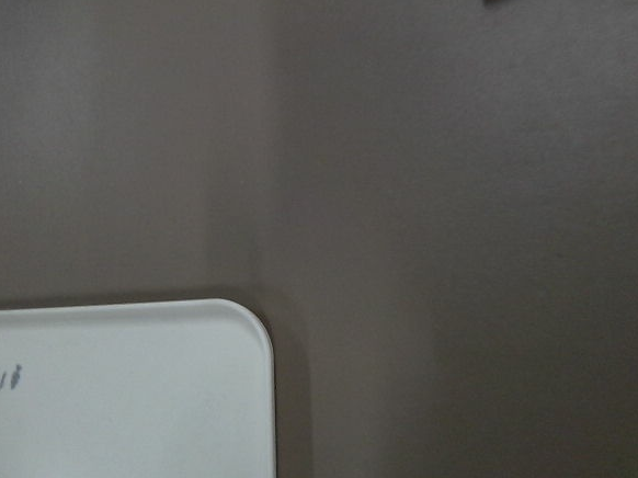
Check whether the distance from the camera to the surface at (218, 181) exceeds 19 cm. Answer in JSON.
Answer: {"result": true}
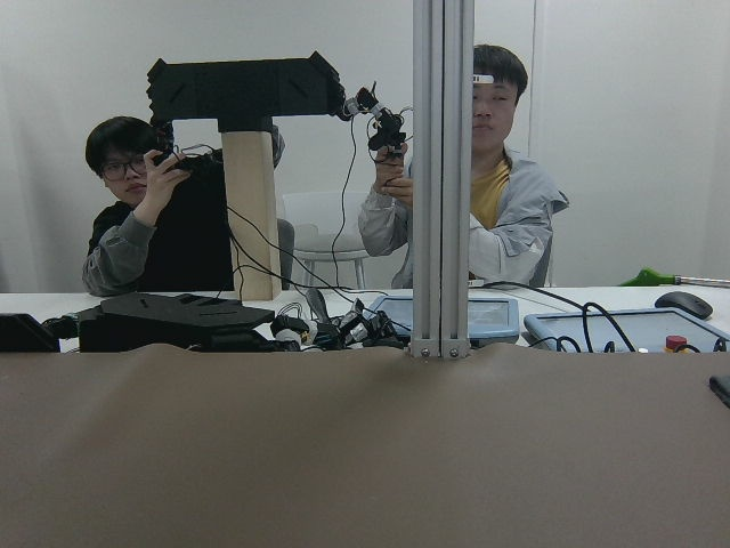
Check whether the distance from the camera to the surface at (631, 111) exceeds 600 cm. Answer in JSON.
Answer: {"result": false}
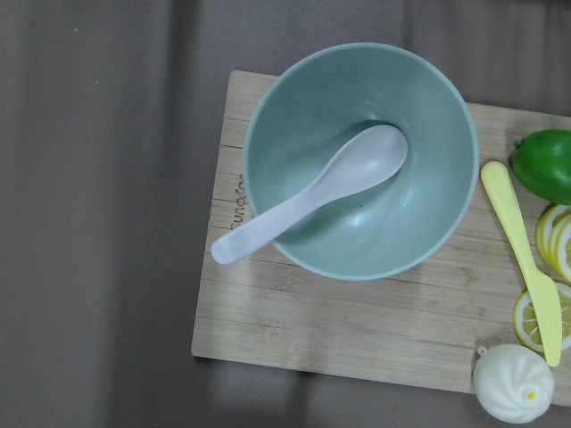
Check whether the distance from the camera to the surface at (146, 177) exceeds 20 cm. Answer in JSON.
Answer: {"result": true}
